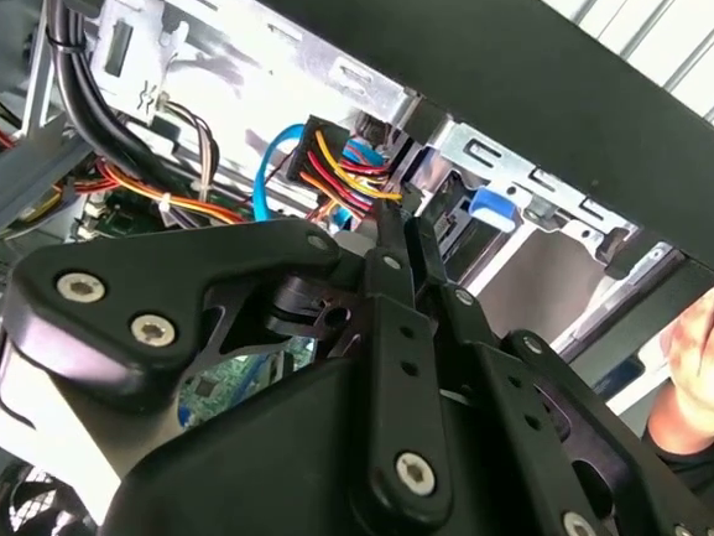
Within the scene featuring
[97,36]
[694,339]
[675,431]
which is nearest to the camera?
[97,36]

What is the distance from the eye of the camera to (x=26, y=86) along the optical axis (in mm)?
291

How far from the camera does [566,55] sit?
0.130m

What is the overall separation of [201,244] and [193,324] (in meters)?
0.022

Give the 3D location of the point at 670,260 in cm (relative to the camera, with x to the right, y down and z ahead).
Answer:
(11.2, -0.3, 17.3)

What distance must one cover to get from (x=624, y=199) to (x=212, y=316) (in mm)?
132

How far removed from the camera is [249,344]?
10.6cm

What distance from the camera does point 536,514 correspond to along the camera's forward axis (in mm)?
67

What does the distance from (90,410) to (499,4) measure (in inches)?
4.99

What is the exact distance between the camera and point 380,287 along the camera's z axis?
0.112 m

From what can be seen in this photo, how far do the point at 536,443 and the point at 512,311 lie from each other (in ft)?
0.672

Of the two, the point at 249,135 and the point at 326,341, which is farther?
the point at 249,135

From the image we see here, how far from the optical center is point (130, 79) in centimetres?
24.1

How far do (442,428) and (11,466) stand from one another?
0.393m

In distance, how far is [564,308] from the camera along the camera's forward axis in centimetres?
21.8

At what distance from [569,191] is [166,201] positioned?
0.177 metres

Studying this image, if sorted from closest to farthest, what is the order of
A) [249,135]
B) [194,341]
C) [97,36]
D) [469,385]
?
[194,341], [469,385], [97,36], [249,135]

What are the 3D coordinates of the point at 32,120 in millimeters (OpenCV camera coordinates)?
(-133, -61, 200)

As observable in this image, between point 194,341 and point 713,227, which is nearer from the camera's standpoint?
point 194,341

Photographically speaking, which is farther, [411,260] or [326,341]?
[411,260]

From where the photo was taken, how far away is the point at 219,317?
9.5cm

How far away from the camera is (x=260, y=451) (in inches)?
2.59

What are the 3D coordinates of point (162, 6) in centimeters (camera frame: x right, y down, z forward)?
(-8.9, -12.0, 22.3)
